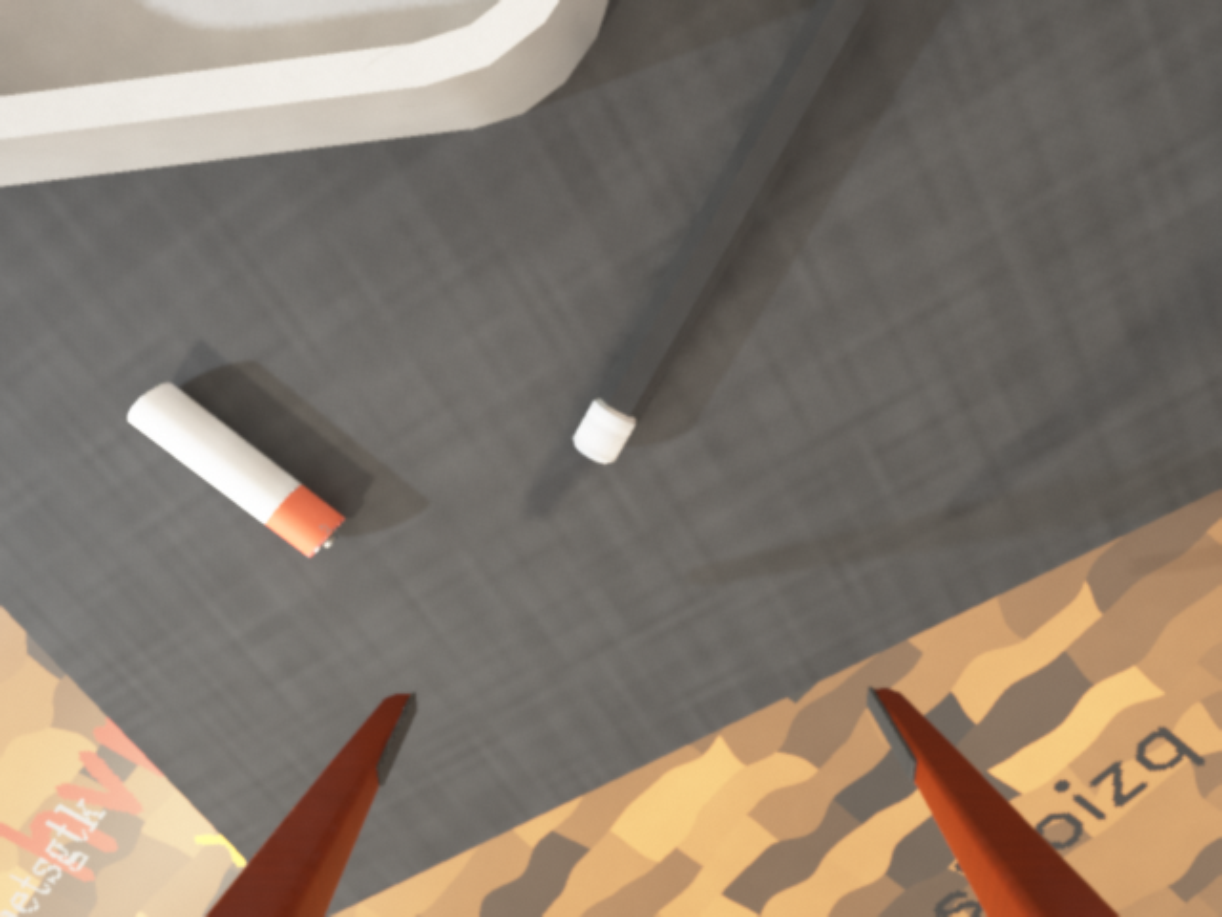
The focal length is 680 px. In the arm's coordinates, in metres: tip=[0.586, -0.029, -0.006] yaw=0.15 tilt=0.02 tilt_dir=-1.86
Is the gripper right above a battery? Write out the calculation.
Battery: at (235, 469)
Where the gripper would land: (637, 621)
Error right in the image ~ -0.080 m
Error up in the image ~ 0.040 m
Image right, in the arm's axes = (cos(yaw), sin(yaw)) = (cos(0.15), sin(0.15)) = (0.989, 0.149)
Image up, in the arm's axes = (-sin(yaw), cos(yaw)) = (-0.149, 0.989)
Move = error right * image right + error up * image up = -0.080 * (0.989, 0.149) + 0.040 * (-0.149, 0.989) = (-0.085, 0.028) m
New position = tip + move = (0.586, -0.029) + (-0.085, 0.028) = (0.501, -0.001) m
Distance to move = sqrt((-0.085)**2 + 0.028**2) = 0.089 m
Lined up (within 0.02 m)? 0.089 >= 0.02, so no
